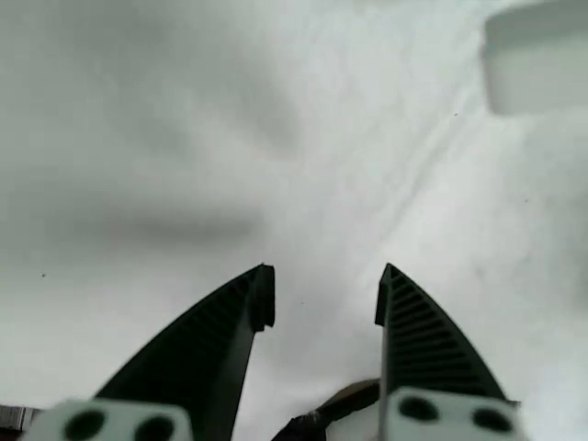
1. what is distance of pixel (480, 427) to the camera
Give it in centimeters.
About 7.1 centimeters.
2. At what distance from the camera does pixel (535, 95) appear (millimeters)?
About 142 millimeters.
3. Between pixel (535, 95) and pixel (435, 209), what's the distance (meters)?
About 0.052 meters.
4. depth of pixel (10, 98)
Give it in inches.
About 5.0 inches.
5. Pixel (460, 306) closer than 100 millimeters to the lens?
Nope.
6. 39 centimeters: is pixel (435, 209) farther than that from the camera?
Nope.
